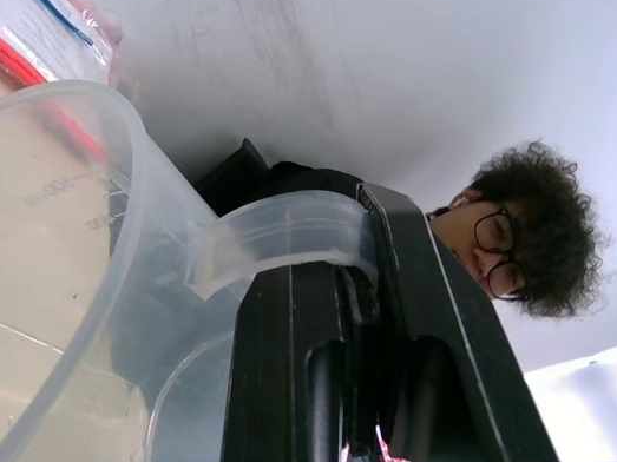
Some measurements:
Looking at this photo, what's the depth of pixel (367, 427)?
6.9 cm

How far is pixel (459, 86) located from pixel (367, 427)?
82.3 cm

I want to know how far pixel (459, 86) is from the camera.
80.0 cm

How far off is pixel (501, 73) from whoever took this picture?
78.9 cm

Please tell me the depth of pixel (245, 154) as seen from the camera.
78.4 cm

